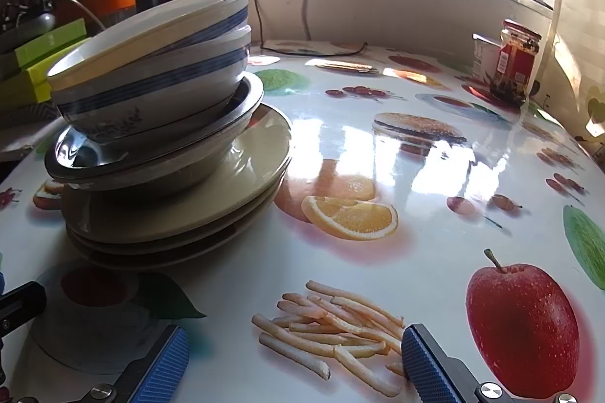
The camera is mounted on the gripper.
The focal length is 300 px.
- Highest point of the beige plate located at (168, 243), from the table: 2.5 cm
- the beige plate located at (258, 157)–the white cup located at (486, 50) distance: 48.4 cm
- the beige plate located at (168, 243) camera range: 12.2 cm
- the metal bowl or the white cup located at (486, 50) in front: The metal bowl
